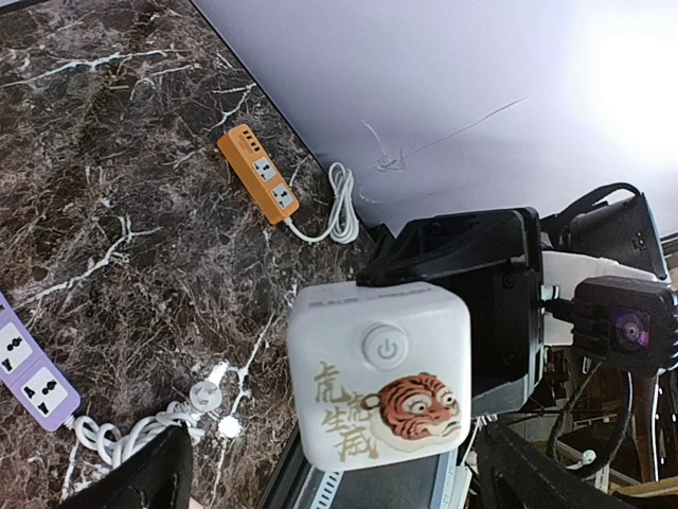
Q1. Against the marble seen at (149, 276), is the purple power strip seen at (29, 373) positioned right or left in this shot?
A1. left

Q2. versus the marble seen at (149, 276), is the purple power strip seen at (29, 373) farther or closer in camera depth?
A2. closer

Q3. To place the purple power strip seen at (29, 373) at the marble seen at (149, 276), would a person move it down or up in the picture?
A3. up

